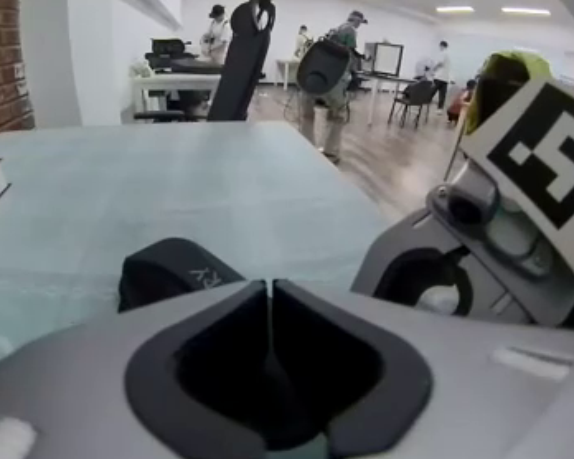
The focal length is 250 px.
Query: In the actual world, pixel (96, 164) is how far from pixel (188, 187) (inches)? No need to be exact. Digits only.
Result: 7
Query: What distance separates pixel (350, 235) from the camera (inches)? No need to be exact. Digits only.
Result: 11
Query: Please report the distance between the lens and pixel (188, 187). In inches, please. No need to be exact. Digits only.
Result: 13
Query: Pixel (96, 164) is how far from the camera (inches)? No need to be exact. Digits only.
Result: 13
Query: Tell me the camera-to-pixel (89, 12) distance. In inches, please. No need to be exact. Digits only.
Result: 20
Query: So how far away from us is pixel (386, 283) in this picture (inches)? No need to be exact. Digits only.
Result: 6
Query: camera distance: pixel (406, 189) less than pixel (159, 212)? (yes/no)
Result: no
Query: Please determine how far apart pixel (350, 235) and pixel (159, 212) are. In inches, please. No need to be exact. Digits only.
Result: 9
